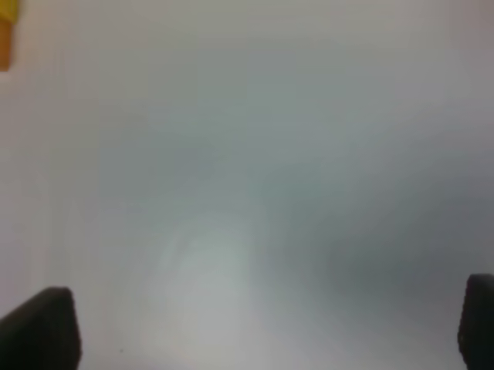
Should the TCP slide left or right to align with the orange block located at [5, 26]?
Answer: Left.
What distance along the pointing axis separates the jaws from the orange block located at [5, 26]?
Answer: 29.1 centimetres.
